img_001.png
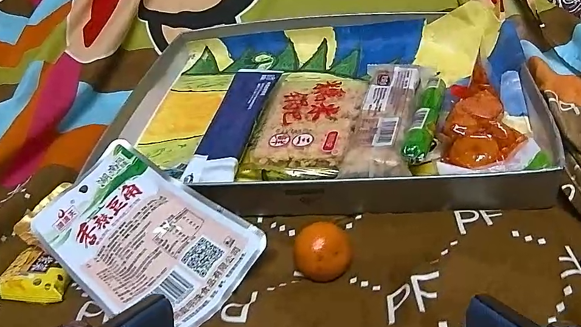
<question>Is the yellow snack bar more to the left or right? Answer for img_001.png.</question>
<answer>left</answer>
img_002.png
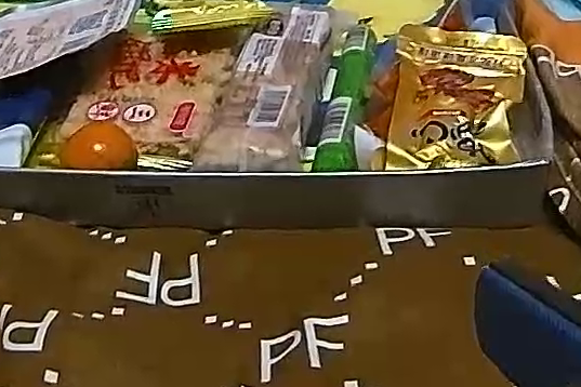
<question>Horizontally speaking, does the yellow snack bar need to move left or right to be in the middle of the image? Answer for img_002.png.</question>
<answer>left</answer>
